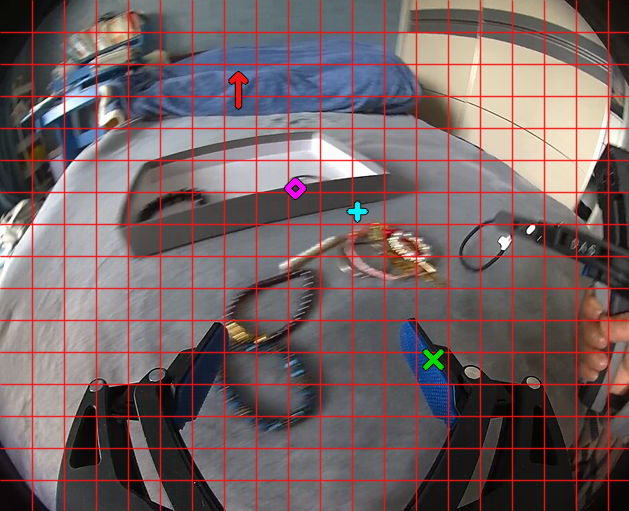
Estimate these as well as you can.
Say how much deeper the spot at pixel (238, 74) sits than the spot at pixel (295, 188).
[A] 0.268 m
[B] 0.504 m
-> [B]
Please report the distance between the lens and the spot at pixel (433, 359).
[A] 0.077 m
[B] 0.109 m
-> [A]
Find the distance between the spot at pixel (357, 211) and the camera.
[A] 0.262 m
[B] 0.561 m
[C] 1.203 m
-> [A]
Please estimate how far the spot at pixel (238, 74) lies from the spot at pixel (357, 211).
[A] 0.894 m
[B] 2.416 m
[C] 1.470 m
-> [A]
